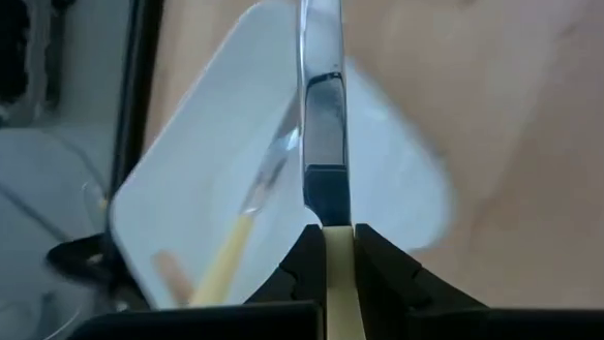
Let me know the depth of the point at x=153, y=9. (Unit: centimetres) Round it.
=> 29 centimetres.
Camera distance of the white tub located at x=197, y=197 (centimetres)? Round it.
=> 24 centimetres.
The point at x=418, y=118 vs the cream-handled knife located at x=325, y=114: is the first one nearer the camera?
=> No.
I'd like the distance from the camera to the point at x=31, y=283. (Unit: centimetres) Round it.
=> 239 centimetres.
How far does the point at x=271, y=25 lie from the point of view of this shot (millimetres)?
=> 238 millimetres.
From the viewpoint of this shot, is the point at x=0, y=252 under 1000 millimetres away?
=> No.
